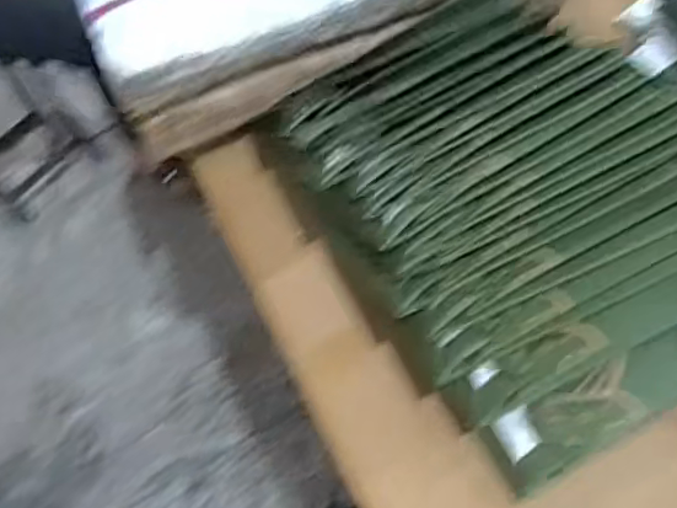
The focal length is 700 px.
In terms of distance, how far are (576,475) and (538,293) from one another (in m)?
0.138

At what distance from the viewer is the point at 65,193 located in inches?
68.38

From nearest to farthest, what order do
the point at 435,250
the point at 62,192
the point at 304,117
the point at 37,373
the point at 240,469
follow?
the point at 435,250 → the point at 304,117 → the point at 240,469 → the point at 37,373 → the point at 62,192

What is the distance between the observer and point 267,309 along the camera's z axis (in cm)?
64.0

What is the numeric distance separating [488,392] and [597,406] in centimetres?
8.4

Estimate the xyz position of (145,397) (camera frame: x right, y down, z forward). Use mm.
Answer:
(-389, 291, 1428)

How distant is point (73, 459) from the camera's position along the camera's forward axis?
1.373m

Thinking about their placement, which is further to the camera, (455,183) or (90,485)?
(90,485)

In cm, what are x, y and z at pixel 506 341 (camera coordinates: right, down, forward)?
(12.5, 6.4, 51.0)

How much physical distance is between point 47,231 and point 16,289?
0.161 metres

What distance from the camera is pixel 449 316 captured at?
0.510 meters

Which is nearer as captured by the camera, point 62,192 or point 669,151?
point 669,151

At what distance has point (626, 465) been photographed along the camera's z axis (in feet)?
1.677

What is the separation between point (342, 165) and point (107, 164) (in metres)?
1.331

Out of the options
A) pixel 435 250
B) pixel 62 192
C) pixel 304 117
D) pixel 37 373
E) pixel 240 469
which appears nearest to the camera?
pixel 435 250

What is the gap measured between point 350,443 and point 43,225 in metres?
1.387

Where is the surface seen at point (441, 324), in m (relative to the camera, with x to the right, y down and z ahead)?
(0.076, 0.051, 0.509)

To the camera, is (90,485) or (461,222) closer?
(461,222)

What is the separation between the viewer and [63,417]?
4.686ft

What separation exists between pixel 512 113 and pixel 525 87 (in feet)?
0.107

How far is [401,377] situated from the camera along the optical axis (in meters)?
0.578

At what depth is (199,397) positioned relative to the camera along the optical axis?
55.54 inches

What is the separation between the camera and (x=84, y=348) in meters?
1.504
